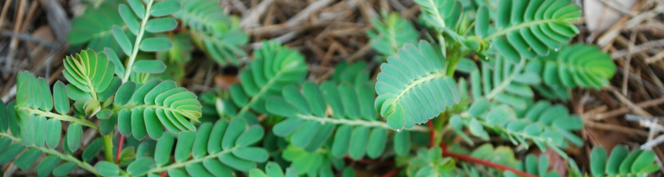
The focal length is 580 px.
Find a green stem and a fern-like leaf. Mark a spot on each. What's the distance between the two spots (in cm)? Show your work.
Green stem: pixel (355, 122), depth ≈ 22.6 cm
Fern-like leaf: pixel (339, 122), depth ≈ 22.4 cm
Gap in the image plane ≈ 0.6 cm
Depth gap = 22.6 - 22.4 = 0.2 cm
Total distance = √(gap in the image plane² + depth gap²) = √(0.6² + 0.2²) = 0.6 cm
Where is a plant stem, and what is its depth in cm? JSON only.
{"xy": [60, 116], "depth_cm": 18.3}
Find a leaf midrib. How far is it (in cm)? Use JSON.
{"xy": [520, 27], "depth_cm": 20.6}
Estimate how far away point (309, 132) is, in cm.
22.0
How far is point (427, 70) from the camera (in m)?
0.19
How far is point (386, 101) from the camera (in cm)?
17.1
